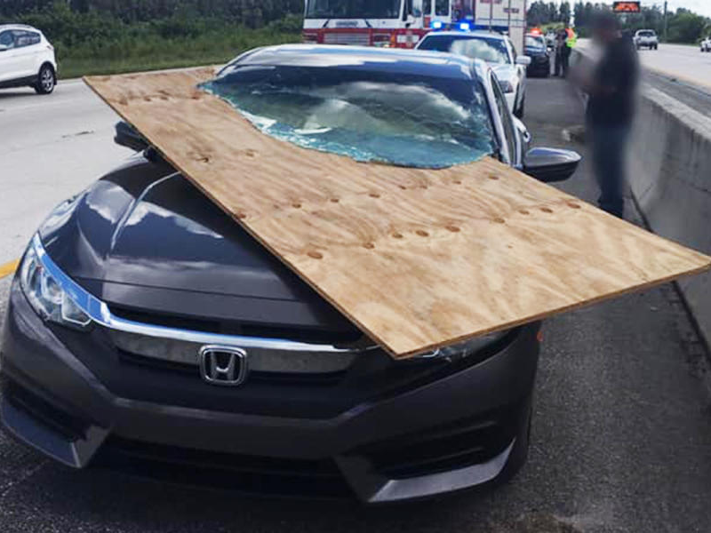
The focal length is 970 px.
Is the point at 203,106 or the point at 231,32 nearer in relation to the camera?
the point at 203,106

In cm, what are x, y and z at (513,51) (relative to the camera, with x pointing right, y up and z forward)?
(308, 419, 1887)

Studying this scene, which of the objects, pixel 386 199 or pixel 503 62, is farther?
pixel 503 62

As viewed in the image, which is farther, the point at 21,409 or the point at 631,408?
the point at 631,408

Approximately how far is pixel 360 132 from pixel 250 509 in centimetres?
226

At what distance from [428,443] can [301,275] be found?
0.69m

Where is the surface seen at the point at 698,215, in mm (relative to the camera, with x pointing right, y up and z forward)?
(2287, 341, 6444)

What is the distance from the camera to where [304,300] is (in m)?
3.20

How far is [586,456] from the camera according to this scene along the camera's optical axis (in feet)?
13.4

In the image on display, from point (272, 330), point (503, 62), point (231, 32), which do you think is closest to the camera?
point (272, 330)

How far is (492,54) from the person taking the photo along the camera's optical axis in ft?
59.0

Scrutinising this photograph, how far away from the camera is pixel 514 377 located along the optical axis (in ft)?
10.8

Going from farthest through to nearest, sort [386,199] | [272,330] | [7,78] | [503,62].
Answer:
1. [7,78]
2. [503,62]
3. [386,199]
4. [272,330]

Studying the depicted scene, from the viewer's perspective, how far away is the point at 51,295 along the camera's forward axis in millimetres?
3448

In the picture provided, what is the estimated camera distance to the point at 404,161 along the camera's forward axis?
4720mm

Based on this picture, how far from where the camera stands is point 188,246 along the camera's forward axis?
11.5ft

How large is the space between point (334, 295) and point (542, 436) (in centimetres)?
161

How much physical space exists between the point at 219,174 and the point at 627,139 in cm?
496

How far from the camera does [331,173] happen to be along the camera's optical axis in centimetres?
441

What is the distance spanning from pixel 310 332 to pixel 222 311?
11.7 inches

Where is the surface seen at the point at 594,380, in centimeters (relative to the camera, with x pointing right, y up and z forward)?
(124, -59, 502)

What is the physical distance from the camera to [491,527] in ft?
11.4

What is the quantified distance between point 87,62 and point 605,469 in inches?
1464
